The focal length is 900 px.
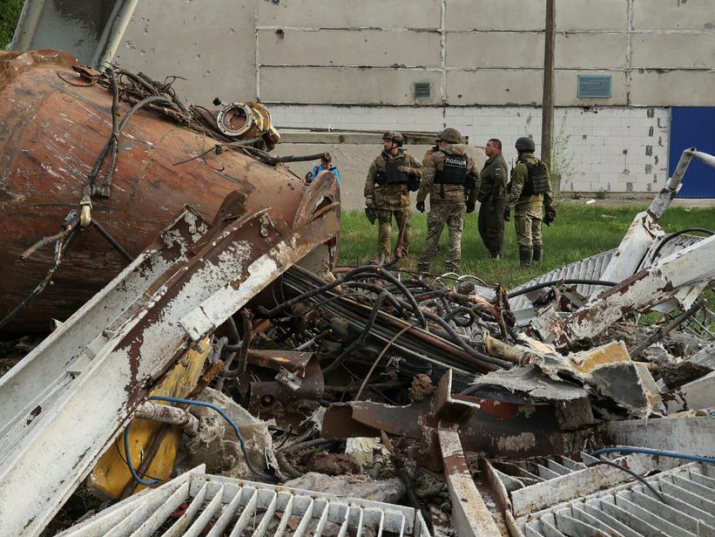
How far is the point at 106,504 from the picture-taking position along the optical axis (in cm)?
312

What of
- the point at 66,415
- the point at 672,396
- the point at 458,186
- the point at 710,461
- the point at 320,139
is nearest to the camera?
the point at 66,415

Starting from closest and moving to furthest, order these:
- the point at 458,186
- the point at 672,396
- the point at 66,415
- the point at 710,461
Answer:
the point at 66,415
the point at 710,461
the point at 672,396
the point at 458,186

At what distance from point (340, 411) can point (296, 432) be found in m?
0.55

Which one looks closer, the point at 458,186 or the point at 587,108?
the point at 458,186

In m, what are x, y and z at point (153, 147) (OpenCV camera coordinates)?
(-1.02, -0.60, 4.37)

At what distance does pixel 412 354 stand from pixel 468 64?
16.5 metres

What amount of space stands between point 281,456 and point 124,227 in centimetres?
133

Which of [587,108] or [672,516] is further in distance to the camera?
[587,108]

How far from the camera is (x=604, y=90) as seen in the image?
20162 millimetres

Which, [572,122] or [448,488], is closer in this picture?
[448,488]

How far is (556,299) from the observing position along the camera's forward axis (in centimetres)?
577

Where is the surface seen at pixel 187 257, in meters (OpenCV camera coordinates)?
(-0.64, -0.04, 3.30)

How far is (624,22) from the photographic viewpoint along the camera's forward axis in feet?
65.5

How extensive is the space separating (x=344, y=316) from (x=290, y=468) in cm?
97

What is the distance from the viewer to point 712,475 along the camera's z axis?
10.7ft

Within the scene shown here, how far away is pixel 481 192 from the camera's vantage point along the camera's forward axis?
1098 cm

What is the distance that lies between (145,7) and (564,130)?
32.1ft

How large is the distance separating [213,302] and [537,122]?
17.8 m

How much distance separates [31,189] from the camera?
13.4 ft

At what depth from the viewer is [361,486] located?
11.4 feet

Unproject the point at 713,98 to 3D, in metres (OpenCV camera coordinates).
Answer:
(7.84, -3.79, 20.31)

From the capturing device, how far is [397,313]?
183 inches
